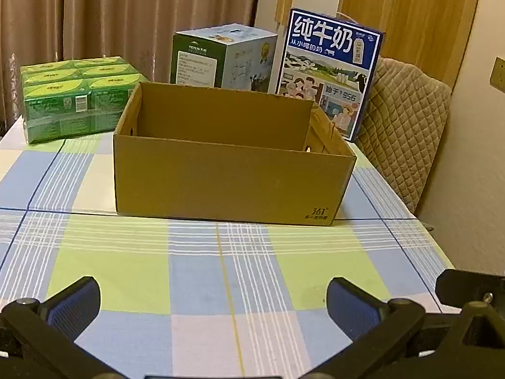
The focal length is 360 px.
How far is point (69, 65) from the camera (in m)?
0.75
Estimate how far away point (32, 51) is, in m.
1.46
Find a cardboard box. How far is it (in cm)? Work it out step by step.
Position in the image: (200, 153)
Opposite edges: (113, 147), (353, 165)
Apparent size = √((353 - 113)² + (165 - 147)²) = 241 px
True size ≈ 32.8 cm
Depth = focal length × true size / apparent size = 360 × 32.8 / 241 = 49.0 cm
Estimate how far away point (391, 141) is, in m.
0.95
